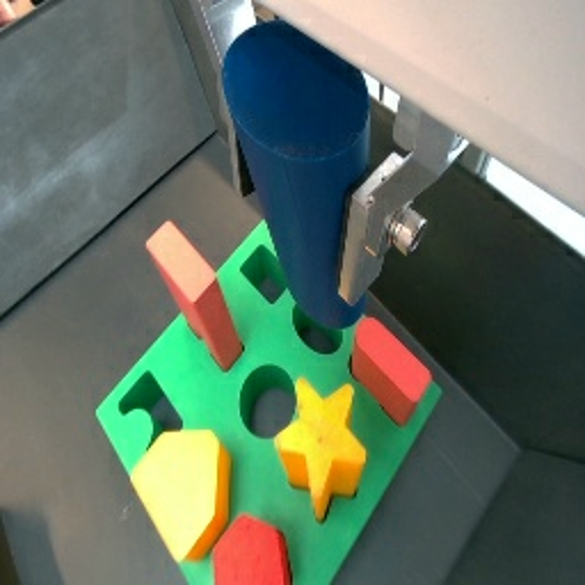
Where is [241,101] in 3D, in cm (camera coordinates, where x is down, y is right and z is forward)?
(-4.5, -1.4, 11.1)

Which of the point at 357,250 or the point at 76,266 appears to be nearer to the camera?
the point at 357,250

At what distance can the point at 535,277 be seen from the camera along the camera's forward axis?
0.265 meters

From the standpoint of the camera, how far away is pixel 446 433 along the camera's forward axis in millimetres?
349

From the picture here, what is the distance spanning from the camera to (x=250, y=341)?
352 mm

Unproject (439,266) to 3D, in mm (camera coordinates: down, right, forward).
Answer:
(-18, 144, 333)

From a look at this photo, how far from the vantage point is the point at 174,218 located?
489mm

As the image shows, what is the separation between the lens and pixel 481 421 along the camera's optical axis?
1.148 feet

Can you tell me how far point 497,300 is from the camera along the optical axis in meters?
0.299

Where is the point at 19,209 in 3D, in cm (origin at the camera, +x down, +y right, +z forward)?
(-8.0, -33.9, 44.9)

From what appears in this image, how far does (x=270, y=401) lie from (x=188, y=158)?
310mm

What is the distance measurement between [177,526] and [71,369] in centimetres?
25.0

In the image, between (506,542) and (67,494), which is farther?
(67,494)

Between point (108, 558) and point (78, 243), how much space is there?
299 mm

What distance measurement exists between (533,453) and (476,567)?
0.098 metres

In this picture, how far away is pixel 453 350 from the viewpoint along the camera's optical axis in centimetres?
35.7

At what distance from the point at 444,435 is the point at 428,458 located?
24mm

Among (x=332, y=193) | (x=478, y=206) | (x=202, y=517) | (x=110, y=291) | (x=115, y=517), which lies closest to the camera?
(x=332, y=193)

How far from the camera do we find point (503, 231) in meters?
0.273

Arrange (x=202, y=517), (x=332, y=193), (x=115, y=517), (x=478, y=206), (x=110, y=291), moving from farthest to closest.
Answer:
(x=110, y=291) → (x=115, y=517) → (x=478, y=206) → (x=202, y=517) → (x=332, y=193)

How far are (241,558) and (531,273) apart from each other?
0.856 ft

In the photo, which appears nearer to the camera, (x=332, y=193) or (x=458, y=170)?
(x=332, y=193)

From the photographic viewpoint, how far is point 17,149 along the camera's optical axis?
447mm
